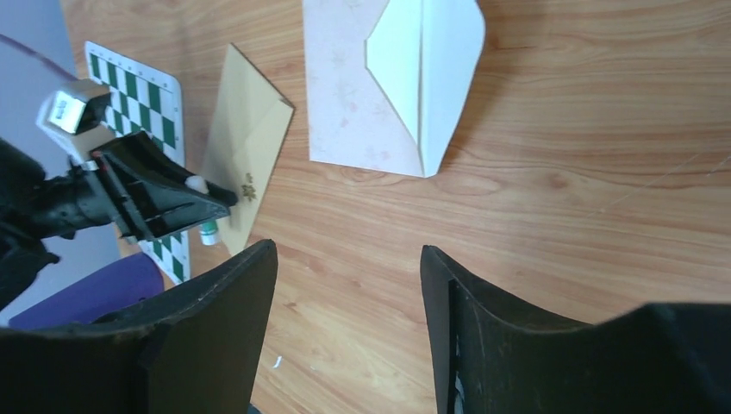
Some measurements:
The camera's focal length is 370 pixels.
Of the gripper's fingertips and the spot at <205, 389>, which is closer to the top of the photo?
the gripper's fingertips
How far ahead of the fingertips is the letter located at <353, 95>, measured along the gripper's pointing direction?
0.154 metres
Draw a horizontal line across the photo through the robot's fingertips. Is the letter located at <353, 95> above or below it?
above
